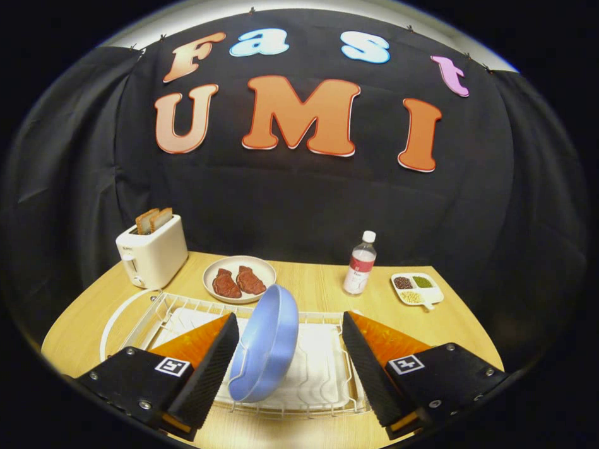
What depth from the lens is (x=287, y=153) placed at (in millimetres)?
600

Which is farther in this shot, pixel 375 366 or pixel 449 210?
pixel 449 210

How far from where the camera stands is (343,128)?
0.555 m

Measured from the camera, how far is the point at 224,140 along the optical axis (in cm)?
58.7

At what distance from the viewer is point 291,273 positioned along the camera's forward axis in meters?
0.589

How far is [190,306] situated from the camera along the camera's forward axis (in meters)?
0.384

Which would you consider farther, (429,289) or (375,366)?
(429,289)

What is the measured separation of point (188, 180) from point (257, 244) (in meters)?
0.372

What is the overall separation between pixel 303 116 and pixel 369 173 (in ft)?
0.935

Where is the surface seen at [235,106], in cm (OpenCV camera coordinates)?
(-19.6, -43.4, 53.5)

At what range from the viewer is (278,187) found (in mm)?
645

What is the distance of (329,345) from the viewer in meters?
0.330

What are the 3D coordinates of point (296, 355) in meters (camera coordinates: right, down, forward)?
(-0.001, 0.273, 0.303)

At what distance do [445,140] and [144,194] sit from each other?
3.904 ft

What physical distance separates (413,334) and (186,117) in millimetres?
984

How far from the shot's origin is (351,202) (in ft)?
2.129

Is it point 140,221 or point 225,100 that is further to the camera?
point 225,100

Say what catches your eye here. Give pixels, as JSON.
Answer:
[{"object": "water bottle", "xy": [360, 263]}, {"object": "white wire dish rack", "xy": [321, 401]}, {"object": "blue plate", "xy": [266, 344]}]
